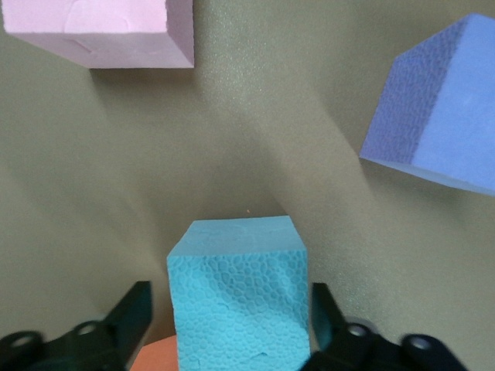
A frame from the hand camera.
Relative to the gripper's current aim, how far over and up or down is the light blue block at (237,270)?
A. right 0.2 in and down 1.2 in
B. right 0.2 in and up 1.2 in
B
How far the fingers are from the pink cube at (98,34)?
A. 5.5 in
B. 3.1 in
A
